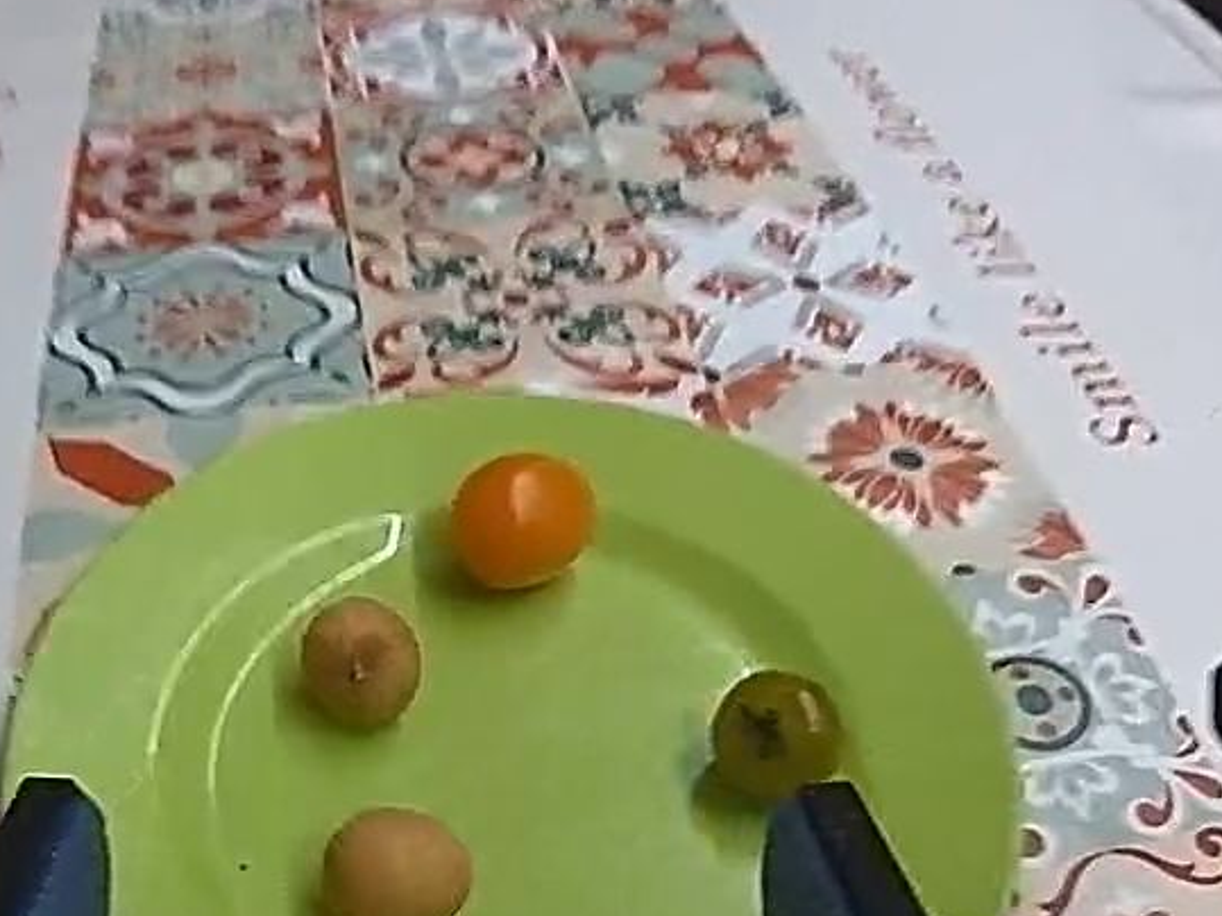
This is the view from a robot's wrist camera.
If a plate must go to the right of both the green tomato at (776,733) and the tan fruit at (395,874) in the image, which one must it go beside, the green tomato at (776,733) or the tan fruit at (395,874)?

The green tomato

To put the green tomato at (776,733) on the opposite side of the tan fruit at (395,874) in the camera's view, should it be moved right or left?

Left

